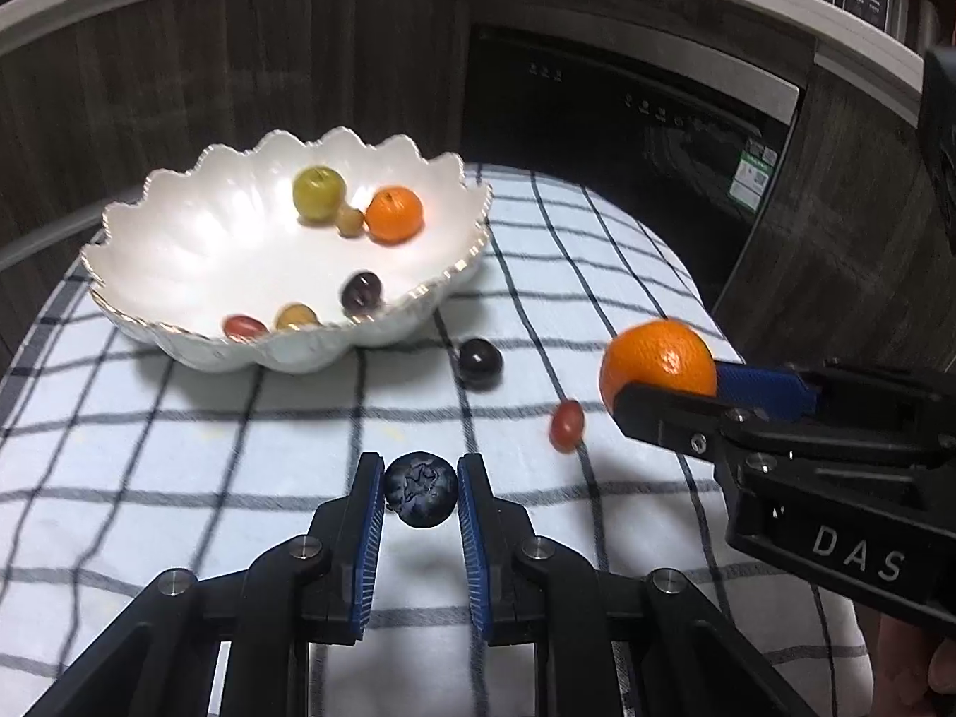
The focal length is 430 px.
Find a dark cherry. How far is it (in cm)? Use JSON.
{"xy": [480, 360], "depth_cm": 23.8}
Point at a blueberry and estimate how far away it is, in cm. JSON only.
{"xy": [420, 487], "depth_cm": 11.0}
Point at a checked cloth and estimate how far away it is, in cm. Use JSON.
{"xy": [143, 441], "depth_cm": 20.4}
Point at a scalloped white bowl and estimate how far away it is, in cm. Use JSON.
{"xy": [171, 215], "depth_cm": 30.8}
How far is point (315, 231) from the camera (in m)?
0.349
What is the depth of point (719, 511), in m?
0.184
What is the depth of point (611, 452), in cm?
21.6
